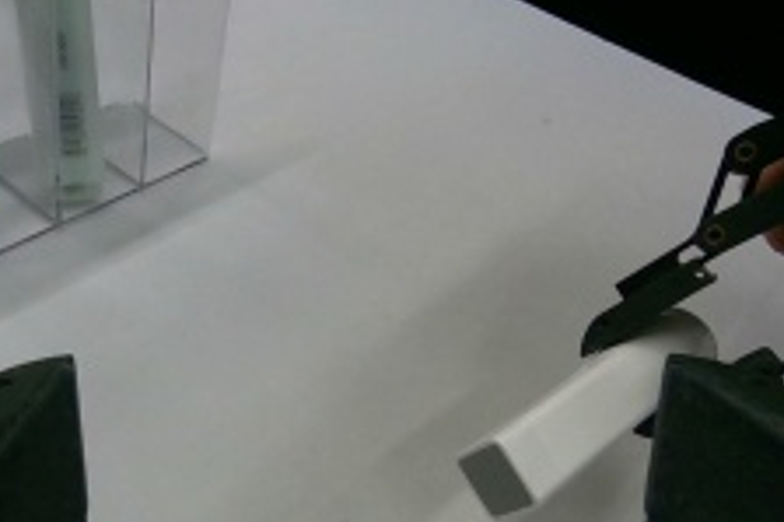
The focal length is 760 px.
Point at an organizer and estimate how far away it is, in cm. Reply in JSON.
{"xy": [26, 61], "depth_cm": 23.1}
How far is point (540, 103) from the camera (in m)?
0.444
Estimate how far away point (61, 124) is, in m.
0.258
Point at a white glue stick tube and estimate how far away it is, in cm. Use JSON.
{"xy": [533, 457], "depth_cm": 18.3}
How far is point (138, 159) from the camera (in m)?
0.299
